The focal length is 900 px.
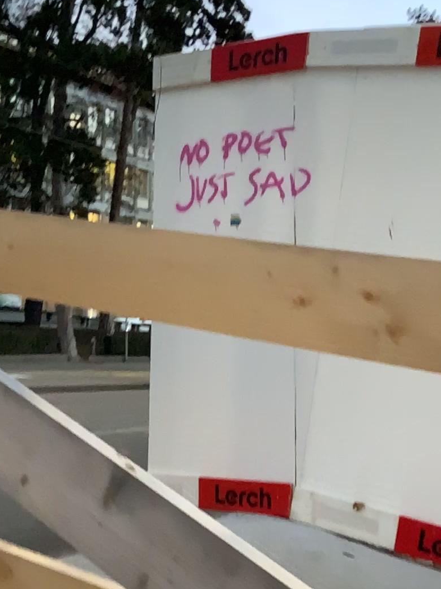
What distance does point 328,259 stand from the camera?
1130 millimetres

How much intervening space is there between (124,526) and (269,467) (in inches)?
120

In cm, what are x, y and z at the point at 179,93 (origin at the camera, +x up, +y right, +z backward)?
(94, -19, -433)

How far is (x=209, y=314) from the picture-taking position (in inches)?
47.7

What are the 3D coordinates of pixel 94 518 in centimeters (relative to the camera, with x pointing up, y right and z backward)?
(-26, -15, -105)

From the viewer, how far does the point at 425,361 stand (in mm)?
1042

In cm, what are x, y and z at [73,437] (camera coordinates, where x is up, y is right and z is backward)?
(-17, -18, -108)

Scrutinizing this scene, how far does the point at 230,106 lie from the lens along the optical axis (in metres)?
4.17

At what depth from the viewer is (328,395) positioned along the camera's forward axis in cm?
390

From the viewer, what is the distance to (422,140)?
3691 millimetres

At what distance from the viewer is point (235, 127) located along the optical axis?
416 centimetres

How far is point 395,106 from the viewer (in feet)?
12.3

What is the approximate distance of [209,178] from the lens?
4.25 m
